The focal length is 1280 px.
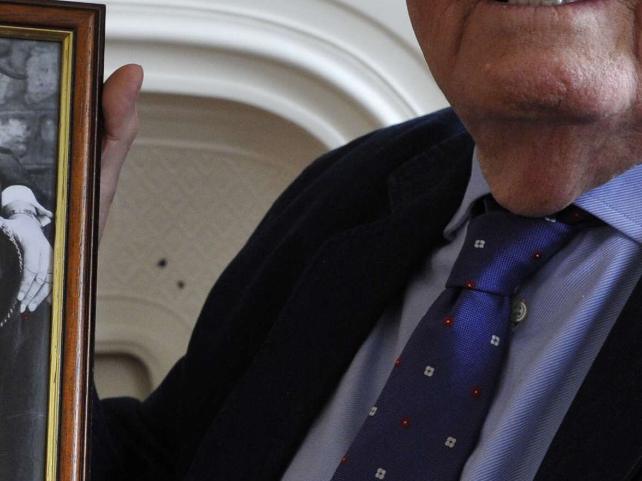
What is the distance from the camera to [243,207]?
7.69ft

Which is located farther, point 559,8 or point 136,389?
point 136,389

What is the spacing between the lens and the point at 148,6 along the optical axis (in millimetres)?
1959

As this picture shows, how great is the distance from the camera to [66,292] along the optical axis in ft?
2.94

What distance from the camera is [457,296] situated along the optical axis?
981mm

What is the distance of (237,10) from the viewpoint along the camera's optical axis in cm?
199

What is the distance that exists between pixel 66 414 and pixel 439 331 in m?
0.28

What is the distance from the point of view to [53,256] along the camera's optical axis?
906 millimetres

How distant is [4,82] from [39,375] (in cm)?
22

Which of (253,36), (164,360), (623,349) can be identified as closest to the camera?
(623,349)

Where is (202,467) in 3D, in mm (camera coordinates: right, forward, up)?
(-100, 1076, -192)

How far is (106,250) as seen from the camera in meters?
2.35

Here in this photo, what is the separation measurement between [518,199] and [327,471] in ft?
0.85

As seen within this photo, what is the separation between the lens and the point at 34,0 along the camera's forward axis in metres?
0.94

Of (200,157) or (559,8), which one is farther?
(200,157)

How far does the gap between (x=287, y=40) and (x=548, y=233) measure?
1107 mm

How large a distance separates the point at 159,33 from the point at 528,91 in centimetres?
117

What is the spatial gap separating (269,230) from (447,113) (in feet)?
0.68

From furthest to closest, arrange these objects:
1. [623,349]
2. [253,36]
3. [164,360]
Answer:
1. [164,360]
2. [253,36]
3. [623,349]

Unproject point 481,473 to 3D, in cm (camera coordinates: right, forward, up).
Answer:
(11, 89, -16)

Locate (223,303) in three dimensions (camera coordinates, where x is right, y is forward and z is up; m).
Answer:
(-0.10, 1.24, -0.06)

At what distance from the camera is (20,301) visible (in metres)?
0.89

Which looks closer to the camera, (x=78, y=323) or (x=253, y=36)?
(x=78, y=323)
